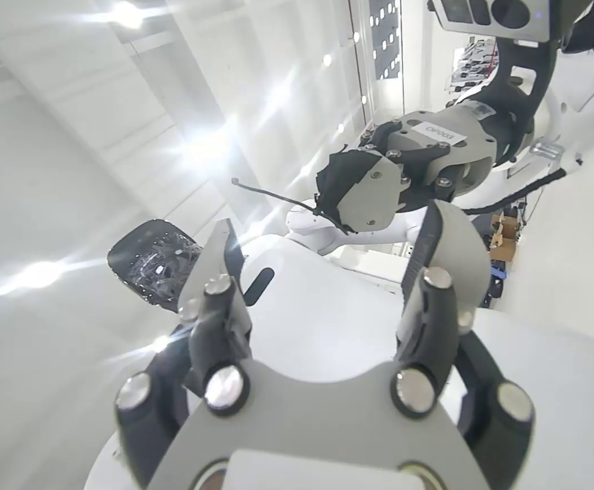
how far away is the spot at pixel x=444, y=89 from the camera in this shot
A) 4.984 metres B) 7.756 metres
A)
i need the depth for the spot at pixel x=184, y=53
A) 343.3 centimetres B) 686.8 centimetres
A)
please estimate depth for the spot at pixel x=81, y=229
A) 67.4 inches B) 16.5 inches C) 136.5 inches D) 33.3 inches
C)
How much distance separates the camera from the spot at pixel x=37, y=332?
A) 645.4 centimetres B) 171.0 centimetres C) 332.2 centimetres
C)
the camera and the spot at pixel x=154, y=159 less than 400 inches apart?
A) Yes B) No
A)
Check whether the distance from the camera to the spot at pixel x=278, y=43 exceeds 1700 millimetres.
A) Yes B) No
A)
